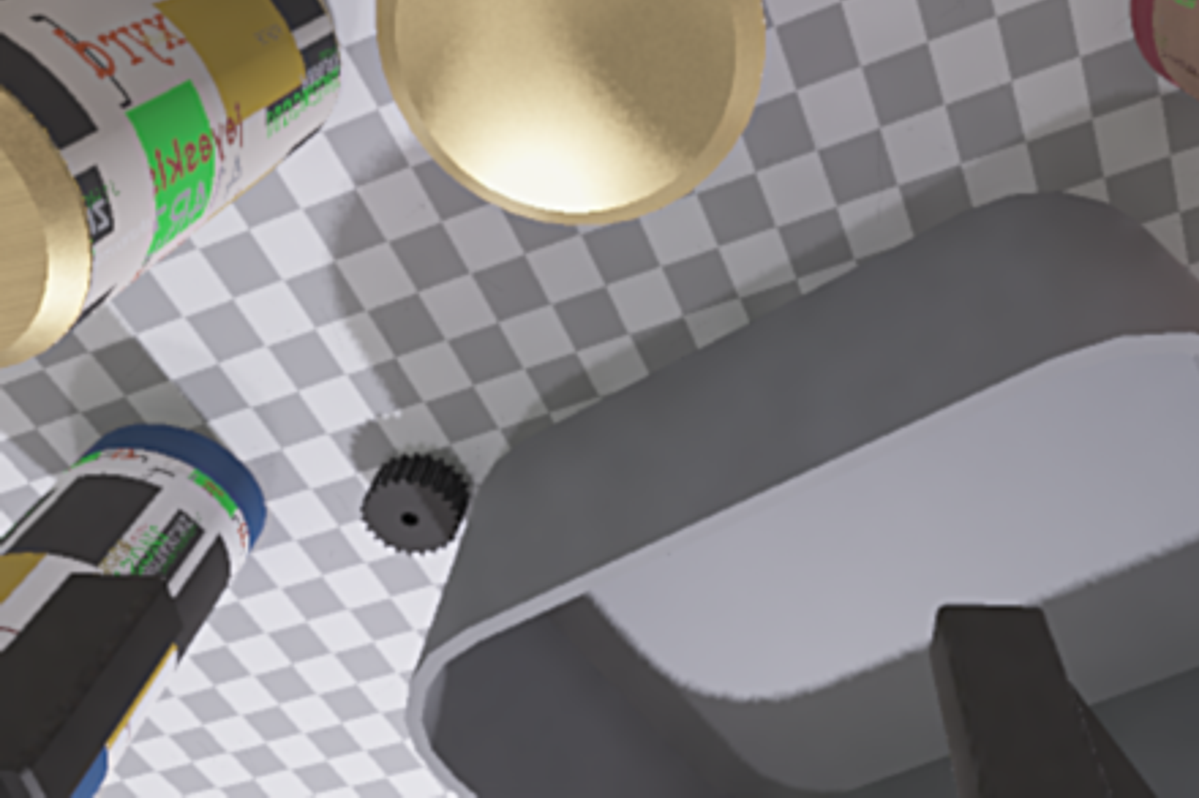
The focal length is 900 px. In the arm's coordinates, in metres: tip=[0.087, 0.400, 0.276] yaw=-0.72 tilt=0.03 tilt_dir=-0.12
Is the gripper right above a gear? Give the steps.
Gear: at (415, 505)
Where the gripper would land: (655, 108)
Error right in the image: about -0.085 m
Error up in the image: about -0.135 m
Image right, in the arm's axes = (cos(yaw), sin(yaw)) = (cos(-0.72), sin(-0.72)) = (0.752, -0.659)
Image up, in the arm's axes = (-sin(yaw), cos(yaw)) = (0.659, 0.752)
Move = error right * image right + error up * image up = -0.085 * (0.752, -0.659) + (-0.135) * (0.659, 0.752) = (-0.153, -0.046) m
Target = tip + move = (0.087, 0.400) + (-0.153, -0.046) = (-0.066, 0.354) m
Length of the move = sqrt((-0.153)^2 + (-0.046)^2) = 0.160 m
Lined up (within 0.02 m)? 0.160 >= 0.02, so no
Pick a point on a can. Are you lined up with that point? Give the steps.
Can: at (576, 20)
Where the gripper would land: (655, 108)
Error right in the image: about -0.001 m
Error up in the image: about 0.051 m
Image right, in the arm's axes = (cos(yaw), sin(yaw)) = (cos(-0.72), sin(-0.72)) = (0.752, -0.659)
Image up, in the arm's axes = (-sin(yaw), cos(yaw)) = (0.659, 0.752)
Move = error right * image right + error up * image up = -0.001 * (0.752, -0.659) + 0.051 * (0.659, 0.752) = (0.033, 0.039) m
Target = tip + move = (0.087, 0.400) + (0.033, 0.039) = (0.120, 0.439) m
Length of the move = sqrt(0.033^2 + 0.039^2) = 0.051 m
Lined up (within 0.02 m)? 0.051 >= 0.02, so no
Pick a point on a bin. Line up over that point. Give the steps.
Bin: at (971, 510)
Where the gripper would land: (655, 108)
Error right in the image: about 0.109 m
Error up in the image: about -0.145 m
Image right, in the arm's axes = (cos(yaw), sin(yaw)) = (cos(-0.72), sin(-0.72)) = (0.752, -0.659)
Image up, in the arm's axes = (-sin(yaw), cos(yaw)) = (0.659, 0.752)
Move = error right * image right + error up * image up = 0.109 * (0.752, -0.659) + (-0.145) * (0.659, 0.752) = (-0.014, -0.181) m
Target = tip + move = (0.087, 0.400) + (-0.014, -0.181) = (0.073, 0.219) m
Length of the move = sqrt((-0.014)^2 + (-0.181)^2) = 0.182 m
Lined up before moving (within 0.02 m)? 0.182 >= 0.02, so no
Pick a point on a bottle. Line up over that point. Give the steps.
Bottle: at (137, 527)
Where the gripper would land: (655, 108)
Error right in the image: about -0.160 m
Error up in the image: about -0.120 m
Image right, in the arm's axes = (cos(yaw), sin(yaw)) = (cos(-0.72), sin(-0.72)) = (0.752, -0.659)
Image up, in the arm's axes = (-sin(yaw), cos(yaw)) = (0.659, 0.752)
Move = error right * image right + error up * image up = -0.160 * (0.752, -0.659) + (-0.120) * (0.659, 0.752) = (-0.199, 0.015) m
Target = tip + move = (0.087, 0.400) + (-0.199, 0.015) = (-0.112, 0.415) m
Length of the move = sqrt((-0.199)^2 + 0.015^2) = 0.200 m
Lined up before moving (within 0.02 m)? 0.200 >= 0.02, so no
